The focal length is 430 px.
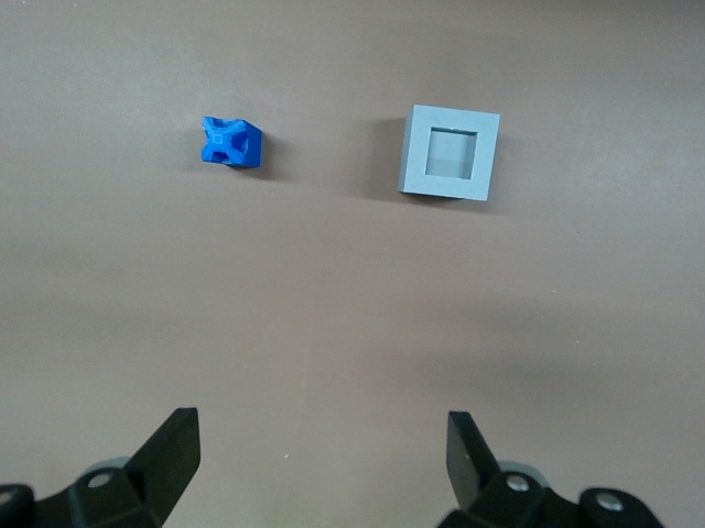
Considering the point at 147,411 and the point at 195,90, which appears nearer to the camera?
the point at 195,90

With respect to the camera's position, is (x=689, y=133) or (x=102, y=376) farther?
(x=102, y=376)

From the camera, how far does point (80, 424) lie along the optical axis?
58.2 centimetres

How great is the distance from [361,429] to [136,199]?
424 mm

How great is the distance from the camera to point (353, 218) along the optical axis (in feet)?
1.75

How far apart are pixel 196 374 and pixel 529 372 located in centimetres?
45.0

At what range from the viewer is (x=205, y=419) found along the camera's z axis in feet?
1.91

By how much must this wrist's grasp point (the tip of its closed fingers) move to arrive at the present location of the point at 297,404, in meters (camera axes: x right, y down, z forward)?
(-0.072, 0.138, 0.424)

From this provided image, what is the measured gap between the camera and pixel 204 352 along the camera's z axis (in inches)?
22.21

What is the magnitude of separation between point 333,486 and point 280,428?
0.12 metres

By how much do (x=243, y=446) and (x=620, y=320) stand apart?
0.54 metres

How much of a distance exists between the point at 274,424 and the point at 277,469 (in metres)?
0.07

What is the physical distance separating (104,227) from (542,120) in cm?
56.0

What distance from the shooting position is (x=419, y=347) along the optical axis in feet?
1.86

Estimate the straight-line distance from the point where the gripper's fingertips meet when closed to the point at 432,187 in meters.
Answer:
0.34

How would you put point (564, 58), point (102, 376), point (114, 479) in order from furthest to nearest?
point (102, 376), point (564, 58), point (114, 479)

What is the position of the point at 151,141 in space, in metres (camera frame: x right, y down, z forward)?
(-0.251, -0.151, 0.514)

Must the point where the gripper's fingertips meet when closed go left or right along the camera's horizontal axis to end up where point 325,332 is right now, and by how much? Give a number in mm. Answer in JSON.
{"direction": "left", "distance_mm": 32}

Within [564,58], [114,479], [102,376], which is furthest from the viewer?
[102,376]

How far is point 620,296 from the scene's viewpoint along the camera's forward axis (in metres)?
0.56

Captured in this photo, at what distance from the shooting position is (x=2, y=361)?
56.4 centimetres

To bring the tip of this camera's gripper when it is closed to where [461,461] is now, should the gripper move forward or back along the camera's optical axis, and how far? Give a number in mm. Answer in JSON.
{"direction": "back", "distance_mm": 31}

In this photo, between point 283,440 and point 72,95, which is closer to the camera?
point 72,95

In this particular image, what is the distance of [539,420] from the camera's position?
588 millimetres

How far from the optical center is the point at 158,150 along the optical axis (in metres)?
0.52

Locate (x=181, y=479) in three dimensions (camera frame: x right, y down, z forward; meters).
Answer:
(-0.053, 0.064, 0.126)

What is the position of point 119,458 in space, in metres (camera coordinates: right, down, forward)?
(-0.335, 0.273, 0.592)
